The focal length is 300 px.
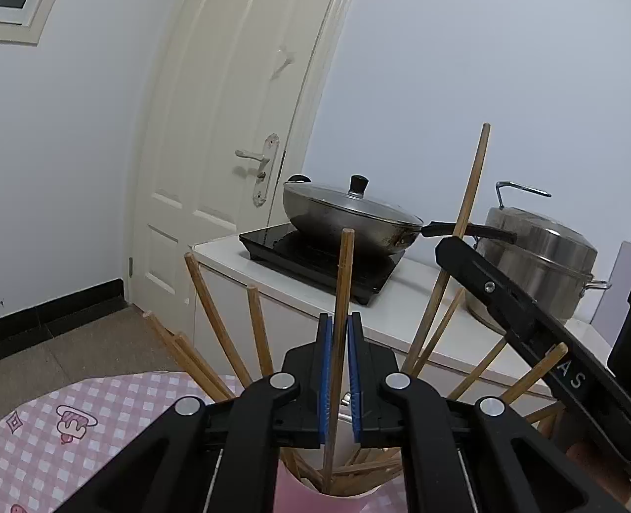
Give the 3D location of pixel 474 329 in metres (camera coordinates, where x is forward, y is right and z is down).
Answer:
(0.503, 0.292, 0.139)

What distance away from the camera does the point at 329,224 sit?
1.835 ft

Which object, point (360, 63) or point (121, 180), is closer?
point (360, 63)

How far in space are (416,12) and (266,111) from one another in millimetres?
610

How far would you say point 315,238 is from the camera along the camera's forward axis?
61.0cm

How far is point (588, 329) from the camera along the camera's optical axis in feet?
2.05

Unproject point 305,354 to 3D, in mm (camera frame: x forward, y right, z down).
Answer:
(96, -4, 32)

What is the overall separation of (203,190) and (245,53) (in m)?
0.56

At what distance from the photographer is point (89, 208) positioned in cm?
117.7

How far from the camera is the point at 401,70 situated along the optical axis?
0.77 meters

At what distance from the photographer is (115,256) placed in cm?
141.7

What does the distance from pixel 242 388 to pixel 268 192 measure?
768 millimetres

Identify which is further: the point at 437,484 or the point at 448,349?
the point at 448,349

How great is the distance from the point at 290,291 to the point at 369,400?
0.42 meters

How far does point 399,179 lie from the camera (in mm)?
844

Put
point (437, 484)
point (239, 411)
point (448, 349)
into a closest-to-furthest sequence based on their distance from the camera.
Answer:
point (437, 484), point (239, 411), point (448, 349)

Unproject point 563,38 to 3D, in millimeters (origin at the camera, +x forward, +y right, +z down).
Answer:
(523, 754, -677)

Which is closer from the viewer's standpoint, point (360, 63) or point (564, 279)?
point (564, 279)

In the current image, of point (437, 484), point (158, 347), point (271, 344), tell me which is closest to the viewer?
point (437, 484)

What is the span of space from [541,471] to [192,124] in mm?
1333

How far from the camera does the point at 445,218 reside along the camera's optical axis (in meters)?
0.81

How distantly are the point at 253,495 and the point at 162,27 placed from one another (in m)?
1.74

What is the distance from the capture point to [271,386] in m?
0.08
